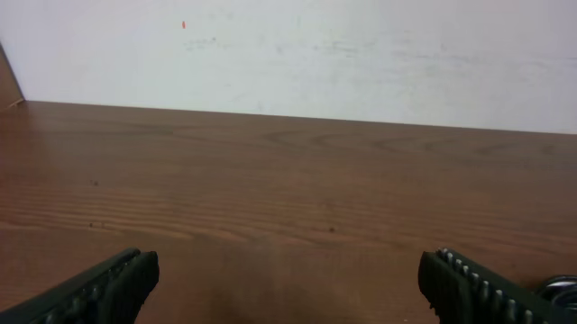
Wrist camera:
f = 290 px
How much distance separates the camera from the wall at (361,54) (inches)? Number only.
21.9

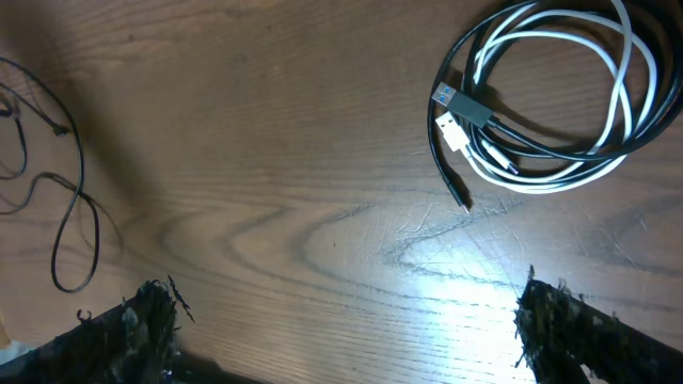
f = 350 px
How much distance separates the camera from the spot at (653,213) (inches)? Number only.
8.0

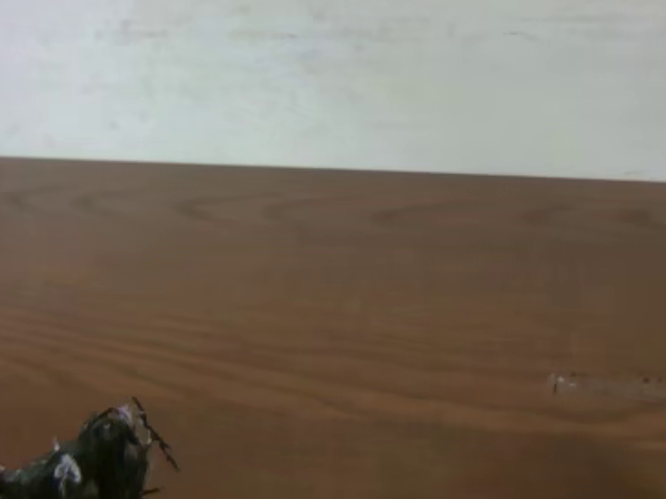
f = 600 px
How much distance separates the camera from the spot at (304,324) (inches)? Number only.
16.3

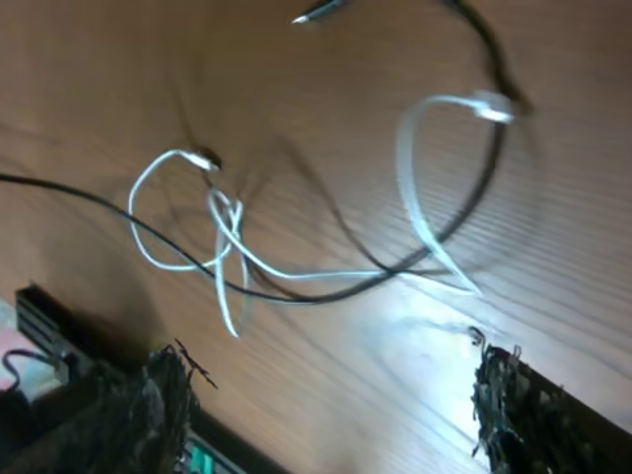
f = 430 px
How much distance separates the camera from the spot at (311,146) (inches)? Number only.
11.1

